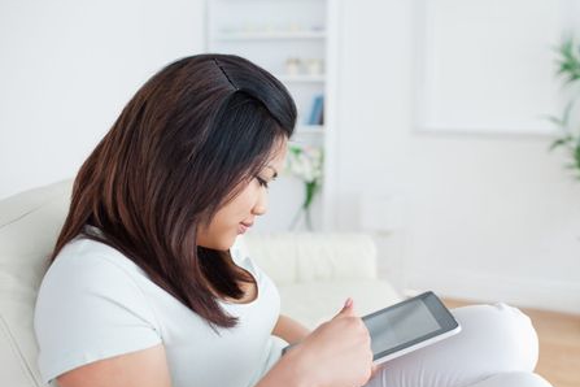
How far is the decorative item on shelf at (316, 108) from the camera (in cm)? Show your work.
Edges: (317, 94), (315, 126)
Physical span ≈ 16.0 cm
Span in pixels = √((317 − 315)² + (126 − 94)²) = 32 px
Focal length ≈ 670 px
Depth = focal length × physical span / span in pixels = 670 × 16.0 / 32 = 335.0 cm
